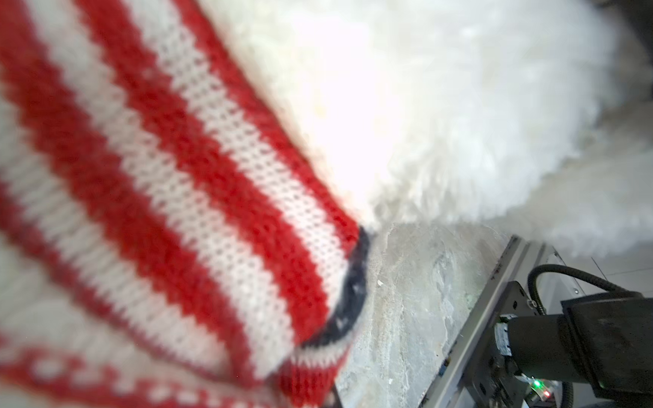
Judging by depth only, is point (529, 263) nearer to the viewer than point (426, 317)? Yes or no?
No.

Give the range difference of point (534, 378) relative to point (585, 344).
4.6 cm.

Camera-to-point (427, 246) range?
34.2 cm.

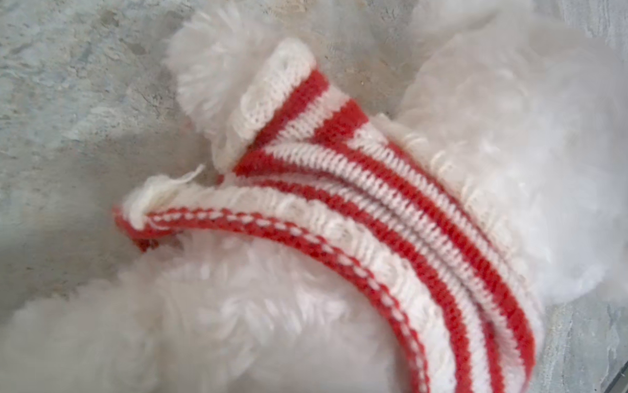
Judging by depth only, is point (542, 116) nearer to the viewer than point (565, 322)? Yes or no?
Yes.

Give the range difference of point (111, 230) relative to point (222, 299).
4.9 cm.

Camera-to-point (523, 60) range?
13.0 cm.

